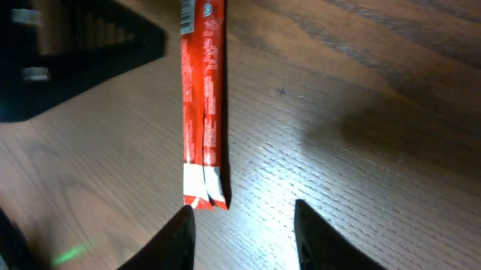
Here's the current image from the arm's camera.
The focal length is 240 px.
Operator: What left/right and up/down correction puts the long red stick packet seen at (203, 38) dead ahead of the jaws?
Robot: Left: 0.8 in / up: 2.5 in
Operator: Along the tool's pointing axis, how far past the tip is the long red stick packet?
Robot: Around 3.3 in
